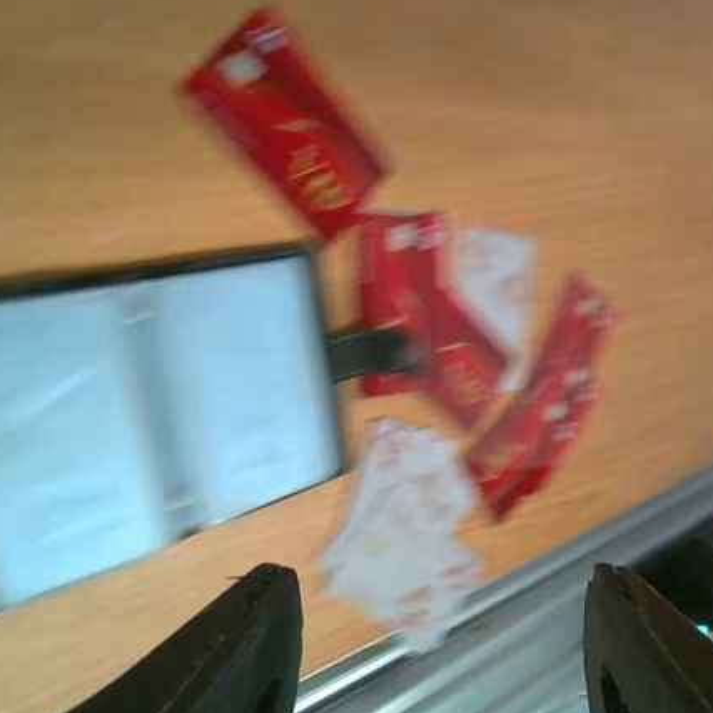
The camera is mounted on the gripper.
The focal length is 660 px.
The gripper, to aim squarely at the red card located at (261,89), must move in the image up.
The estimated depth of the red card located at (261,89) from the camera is 25.8 cm.
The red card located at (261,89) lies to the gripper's left.
